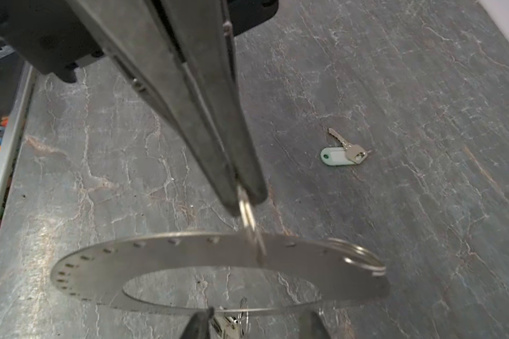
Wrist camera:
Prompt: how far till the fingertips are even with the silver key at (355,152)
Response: approx. 11.6 in

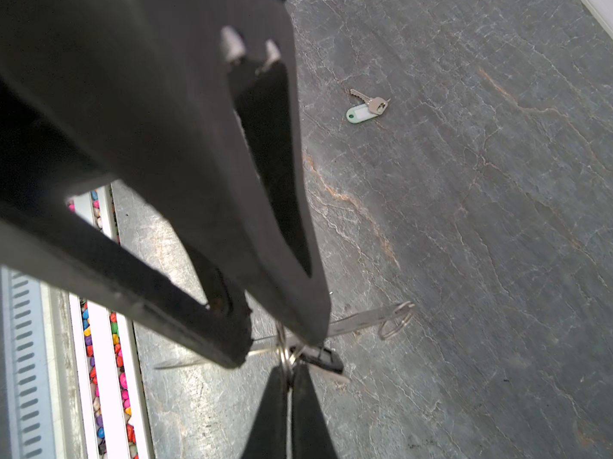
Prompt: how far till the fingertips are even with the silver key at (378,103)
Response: approx. 13.5 in

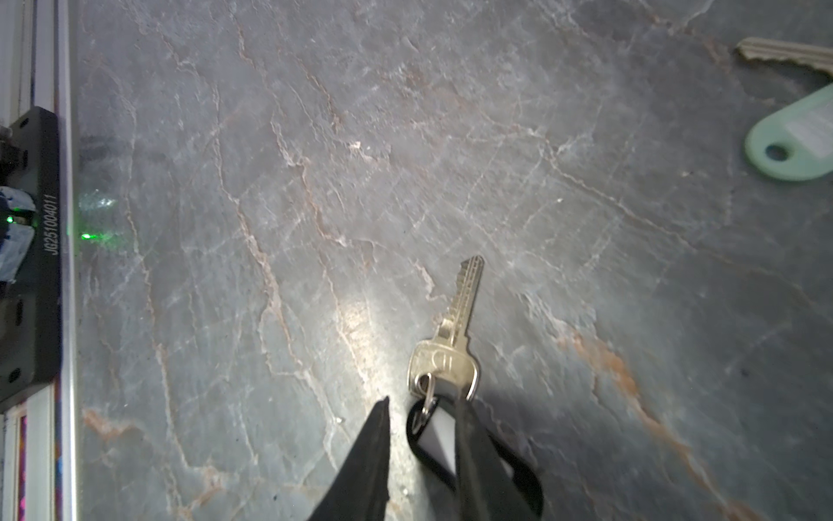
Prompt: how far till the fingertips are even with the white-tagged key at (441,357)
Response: approx. 0.7 in

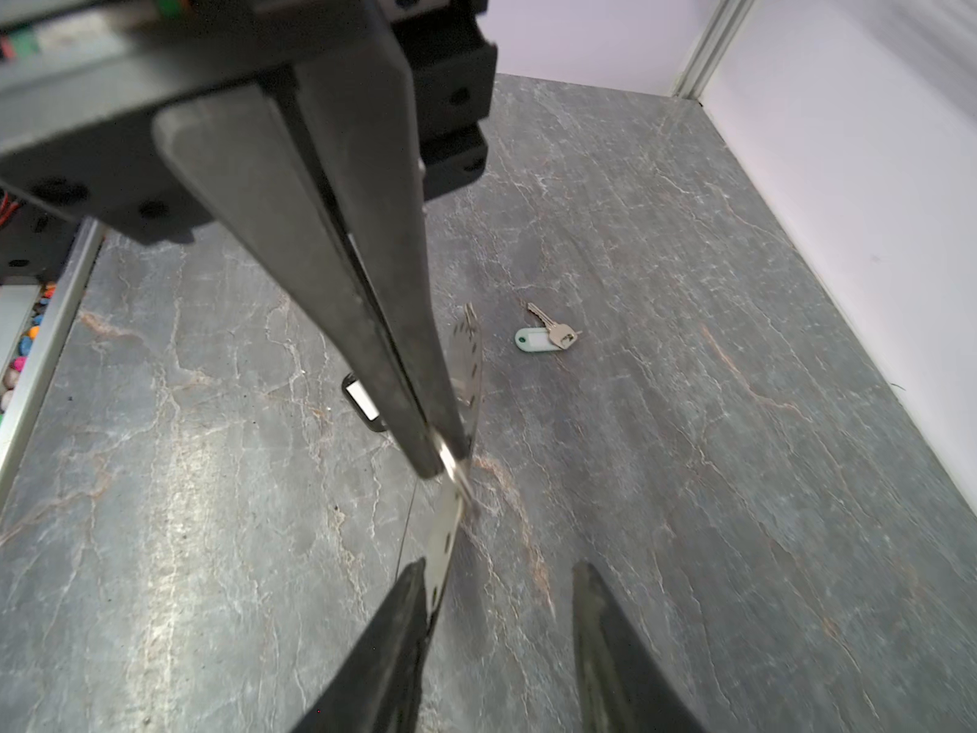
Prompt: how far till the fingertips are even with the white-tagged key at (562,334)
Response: approx. 10.4 in

